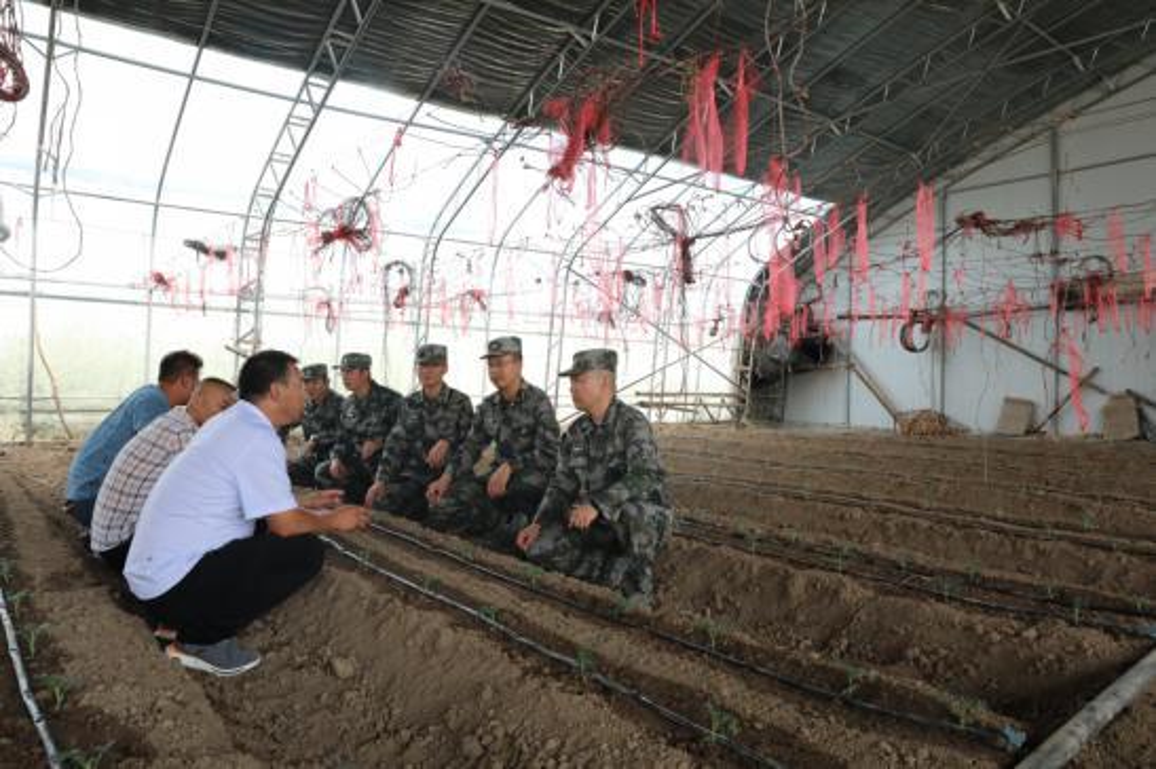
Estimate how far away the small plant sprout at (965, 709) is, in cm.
229.9
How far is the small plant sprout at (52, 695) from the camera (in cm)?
244.9
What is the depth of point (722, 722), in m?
2.251
